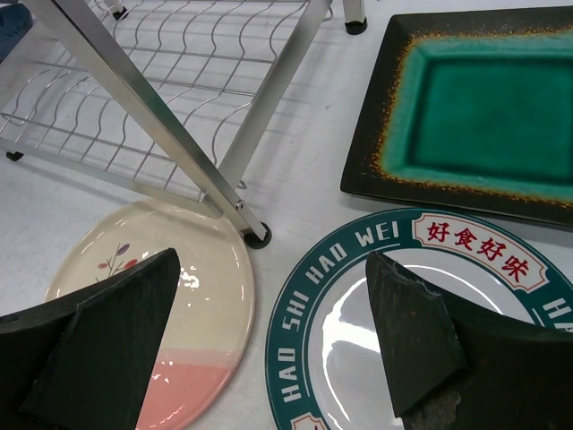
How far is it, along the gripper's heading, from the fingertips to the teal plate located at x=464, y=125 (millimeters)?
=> It's 158 millimeters.
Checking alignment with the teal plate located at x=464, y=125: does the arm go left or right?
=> Right, as far as I can tell.
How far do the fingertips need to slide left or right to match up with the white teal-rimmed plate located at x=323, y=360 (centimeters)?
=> 3.2 centimeters to the right, roughly.
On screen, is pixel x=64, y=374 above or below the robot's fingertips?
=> Pixel x=64, y=374 appears below the robot's fingertips in the picture.
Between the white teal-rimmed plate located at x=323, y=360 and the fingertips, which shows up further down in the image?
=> The white teal-rimmed plate located at x=323, y=360 is further down in the image.
